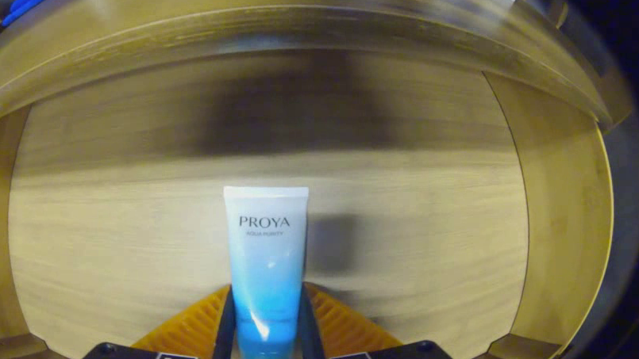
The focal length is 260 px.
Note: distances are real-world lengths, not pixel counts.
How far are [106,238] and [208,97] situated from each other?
137 millimetres

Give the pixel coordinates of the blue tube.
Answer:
(266, 257)

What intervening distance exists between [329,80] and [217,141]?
9.6cm

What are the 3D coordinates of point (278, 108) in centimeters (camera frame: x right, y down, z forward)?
(-2.6, -5.5, 16.6)

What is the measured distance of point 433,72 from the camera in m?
0.198

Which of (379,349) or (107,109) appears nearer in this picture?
(379,349)

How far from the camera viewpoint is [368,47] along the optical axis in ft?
0.600

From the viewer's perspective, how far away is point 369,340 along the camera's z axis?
0.268 ft

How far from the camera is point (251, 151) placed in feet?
0.510

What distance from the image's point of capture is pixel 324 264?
143 mm

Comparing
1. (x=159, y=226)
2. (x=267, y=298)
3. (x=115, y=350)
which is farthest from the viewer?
(x=159, y=226)

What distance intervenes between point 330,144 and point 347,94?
0.159ft

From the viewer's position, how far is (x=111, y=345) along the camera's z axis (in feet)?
0.152

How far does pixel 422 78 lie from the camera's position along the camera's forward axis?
19.3cm

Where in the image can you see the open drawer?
(113,234)

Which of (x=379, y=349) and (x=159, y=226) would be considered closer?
(x=379, y=349)

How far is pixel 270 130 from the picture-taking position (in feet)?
0.528

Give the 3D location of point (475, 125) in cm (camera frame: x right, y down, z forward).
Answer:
(14.1, -5.5, 19.1)
